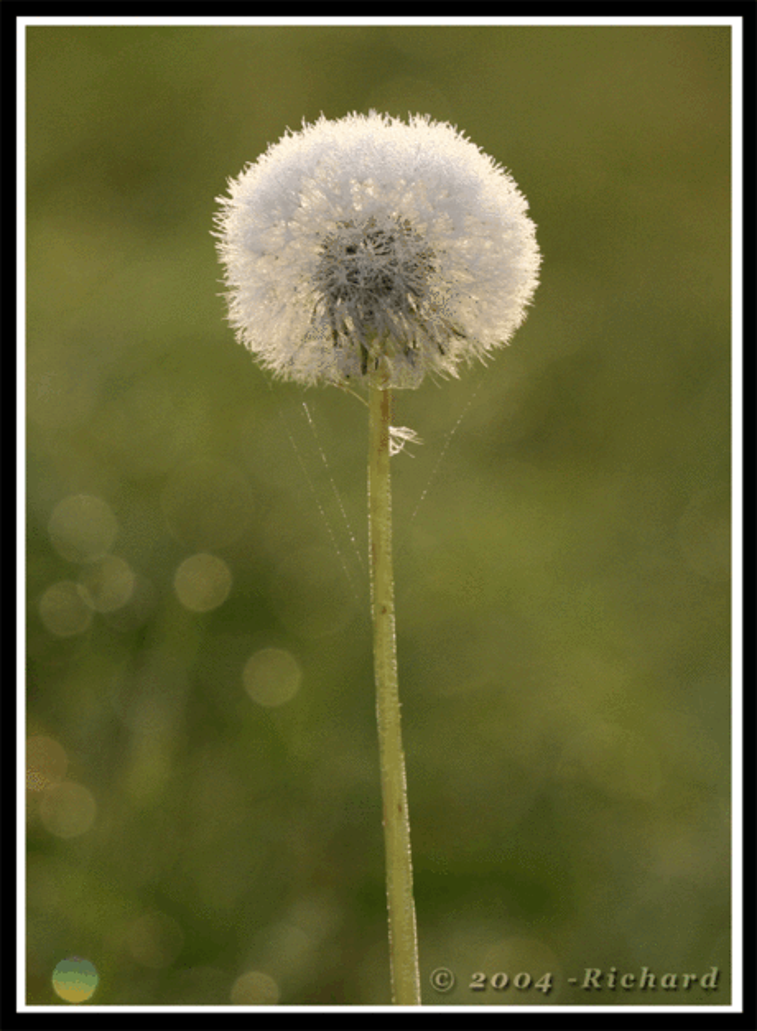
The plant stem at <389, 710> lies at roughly 14.0 cm from the camera.
